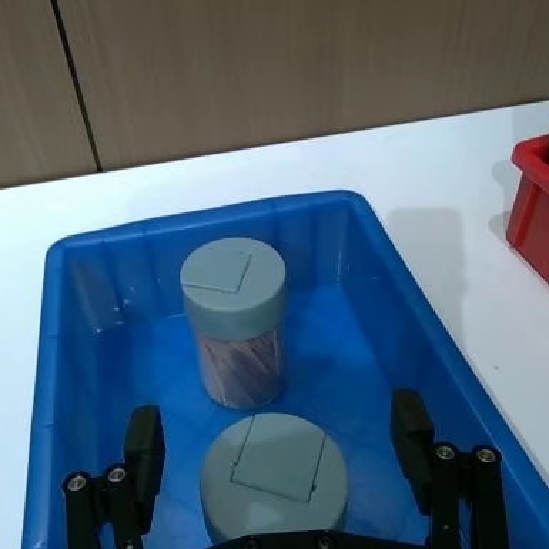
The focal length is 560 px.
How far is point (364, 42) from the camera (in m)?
0.474
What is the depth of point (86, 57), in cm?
42.8
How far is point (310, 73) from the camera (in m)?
0.480
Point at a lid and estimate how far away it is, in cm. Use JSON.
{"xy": [233, 275], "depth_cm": 25.4}
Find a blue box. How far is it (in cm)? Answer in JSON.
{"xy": [367, 335], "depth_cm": 32.3}
